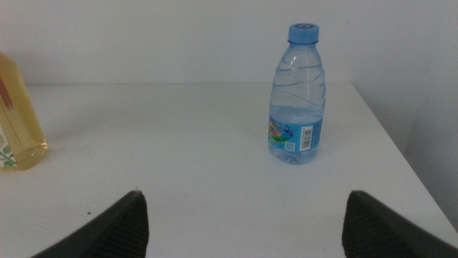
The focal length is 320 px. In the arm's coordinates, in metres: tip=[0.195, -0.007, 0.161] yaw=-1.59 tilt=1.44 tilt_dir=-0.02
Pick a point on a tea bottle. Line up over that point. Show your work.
Tea bottle: pixel (18, 115)
Going straight down, the gripper lands: below the picture
Gap right in the picture: about -0.263 m
Gap up in the picture: about 0.264 m
Picture right, in the arm's axes = (cos(yaw), sin(yaw)) = (cos(-1.59), sin(-1.59)) = (-0.019, -1.000)
Picture up, in the arm's axes = (-sin(yaw), cos(yaw)) = (1.000, -0.019)
Move = gap right * picture right + gap up * picture up = -0.263 * (-0.019, -1.000) + 0.264 * (1.000, -0.019) = (0.269, 0.258) m
New position = tip + move = (0.195, -0.007) + (0.269, 0.258) = (0.464, 0.251) m
Distance to move = sqrt(0.269^2 + 0.258^2) = 0.373 m
Lined up to begin with (within 0.02 m)? 0.373 >= 0.02, so no
